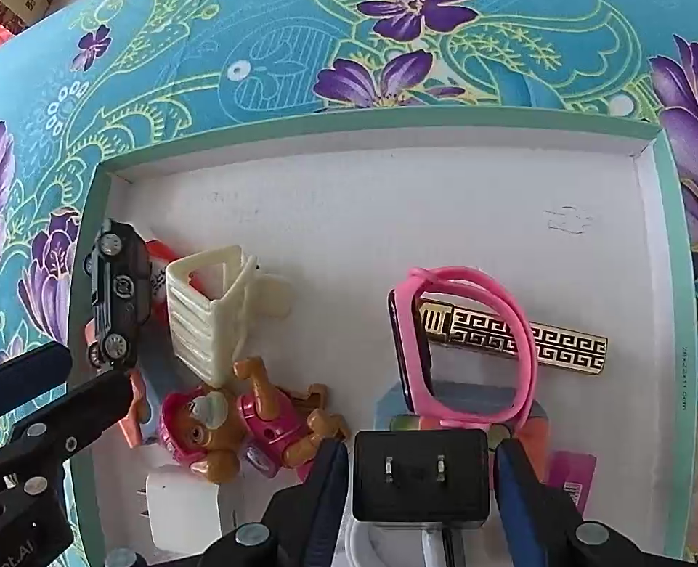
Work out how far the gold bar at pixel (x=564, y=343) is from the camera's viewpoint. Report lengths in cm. 15.7 cm
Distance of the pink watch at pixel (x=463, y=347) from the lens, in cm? 17.0 cm
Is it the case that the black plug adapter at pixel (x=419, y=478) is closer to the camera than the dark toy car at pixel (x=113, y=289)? Yep
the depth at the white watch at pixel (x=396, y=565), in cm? 17.1 cm
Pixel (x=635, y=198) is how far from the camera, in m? 0.180 m
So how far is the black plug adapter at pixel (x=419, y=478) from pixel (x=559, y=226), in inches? 5.2 in
